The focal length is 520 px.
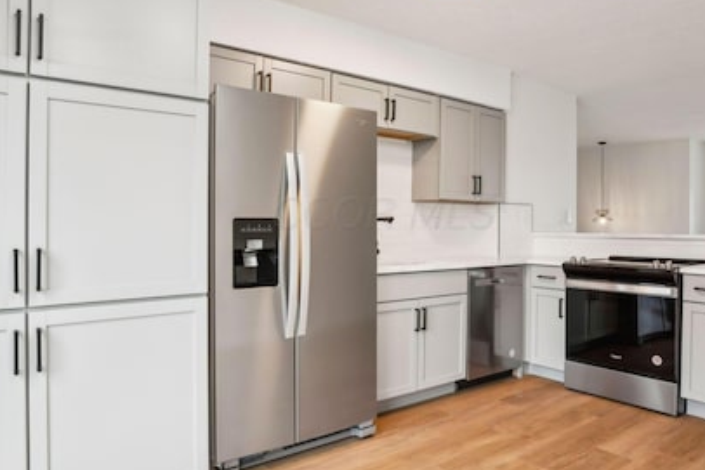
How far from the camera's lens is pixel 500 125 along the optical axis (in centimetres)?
440

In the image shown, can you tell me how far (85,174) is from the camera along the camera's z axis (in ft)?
6.57

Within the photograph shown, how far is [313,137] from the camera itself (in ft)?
8.74

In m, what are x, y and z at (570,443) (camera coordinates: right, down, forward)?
(1.24, 1.17, 2.95)

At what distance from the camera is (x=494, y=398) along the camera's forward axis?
371 cm

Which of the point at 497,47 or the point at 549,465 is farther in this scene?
the point at 497,47

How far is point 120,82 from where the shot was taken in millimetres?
2052

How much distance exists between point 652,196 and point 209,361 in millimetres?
8162

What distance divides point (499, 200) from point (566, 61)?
4.12 ft

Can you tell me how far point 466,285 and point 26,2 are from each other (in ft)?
9.66

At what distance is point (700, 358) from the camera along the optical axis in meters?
3.22

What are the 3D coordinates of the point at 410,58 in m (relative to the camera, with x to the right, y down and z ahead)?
(0.43, -1.29, 3.72)

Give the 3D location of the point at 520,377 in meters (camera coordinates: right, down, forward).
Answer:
(1.36, 1.15, 4.21)

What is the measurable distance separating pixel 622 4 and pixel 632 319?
206cm

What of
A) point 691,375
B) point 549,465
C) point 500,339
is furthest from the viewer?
point 500,339

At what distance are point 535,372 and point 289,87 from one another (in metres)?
2.98

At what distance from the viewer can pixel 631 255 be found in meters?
4.07

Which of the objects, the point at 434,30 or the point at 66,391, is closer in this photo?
the point at 66,391

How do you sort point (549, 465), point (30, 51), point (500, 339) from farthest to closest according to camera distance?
point (500, 339), point (549, 465), point (30, 51)

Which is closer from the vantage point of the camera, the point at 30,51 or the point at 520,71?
the point at 30,51

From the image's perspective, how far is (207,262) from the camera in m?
2.33

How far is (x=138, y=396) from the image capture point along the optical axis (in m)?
2.15

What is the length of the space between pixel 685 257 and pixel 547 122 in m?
1.76
